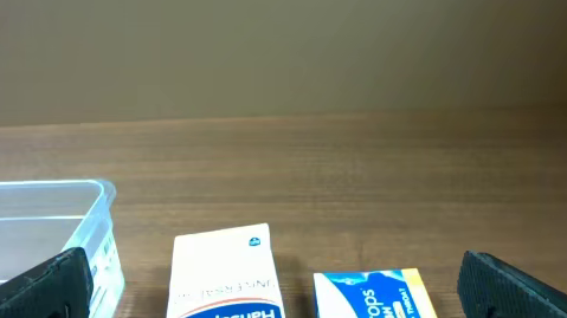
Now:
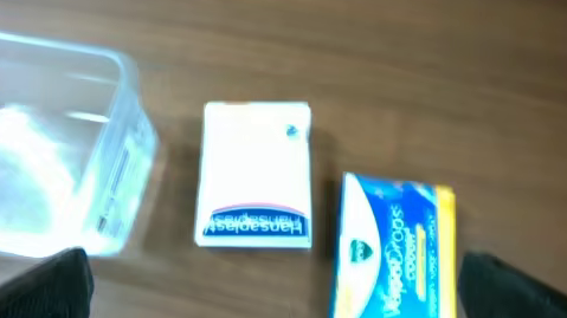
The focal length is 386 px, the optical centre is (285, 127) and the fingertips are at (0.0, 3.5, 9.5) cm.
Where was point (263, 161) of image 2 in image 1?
[230, 267]
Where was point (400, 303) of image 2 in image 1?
out of view
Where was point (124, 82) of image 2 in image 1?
[103, 195]
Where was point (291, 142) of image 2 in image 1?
[256, 248]
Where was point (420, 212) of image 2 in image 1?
[391, 288]
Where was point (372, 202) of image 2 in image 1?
[342, 289]
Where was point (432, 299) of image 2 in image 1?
out of view
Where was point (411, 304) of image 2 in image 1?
out of view
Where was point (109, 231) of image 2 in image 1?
out of view
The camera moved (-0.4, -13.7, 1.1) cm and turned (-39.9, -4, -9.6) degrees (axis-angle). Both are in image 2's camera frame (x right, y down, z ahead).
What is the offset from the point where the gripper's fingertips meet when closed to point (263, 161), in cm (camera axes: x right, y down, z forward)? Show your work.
In image 1: (230, 267)
Lens distortion: small
Without the rotation = (230, 267) rotated by (39.9, 4, 9.6) degrees = (259, -21)
Shift in y = -21 - 161 = -182 px
Pixels from centre = -21 - 127 = -148 px
Depth = (focal length * move down - pixels from centre * move ahead) / shift = (386 * (-13.7) - (-148) * 1.1) / (-182) = (-5288.2 - (-162.8)) / (-182) = -5125.4 / (-182) = 28.2 cm
Right of the camera = (x - centre x) * depth / focal length = (263 - 285) * 28.2 / 386 = -1.6 cm
Down from the camera = (y - centre y) * depth / focal length = (161 - 127) * 28.2 / 386 = 2.5 cm
From the fingertips = (right, down, depth) - fingertips = (-1.6, 2.5, 28.2) - (0.0, 3.5, 9.5) = (-1.6, -1.0, 18.7) cm
Would the fingertips close on that exact spot? no
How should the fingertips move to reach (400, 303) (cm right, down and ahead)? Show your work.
In image 1: out of view, so can't triangulate
Estimated depth ≈ 25.3 cm
Right of the camera ≈ 7.6 cm
Down from the camera ≈ 11.7 cm
From the fingertips = (right, down, depth) - fingertips = (7.6, 11.7, 25.3) - (0.0, 3.5, 9.5) = (7.6, 8.2, 15.8) cm
Would the fingertips close on that exact spot? no
